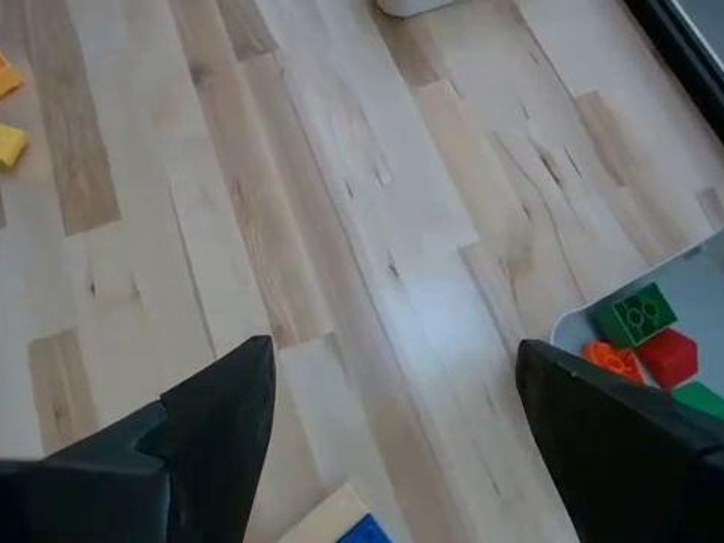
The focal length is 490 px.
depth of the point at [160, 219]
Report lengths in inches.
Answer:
15.4 inches
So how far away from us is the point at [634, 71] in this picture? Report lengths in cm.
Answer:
43.9 centimetres
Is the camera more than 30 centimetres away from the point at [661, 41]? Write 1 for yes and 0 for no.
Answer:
1
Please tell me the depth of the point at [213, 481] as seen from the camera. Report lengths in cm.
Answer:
7.1 centimetres
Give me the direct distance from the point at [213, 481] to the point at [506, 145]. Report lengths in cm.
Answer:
39.7 centimetres
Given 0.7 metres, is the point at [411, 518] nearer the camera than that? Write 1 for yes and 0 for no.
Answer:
1
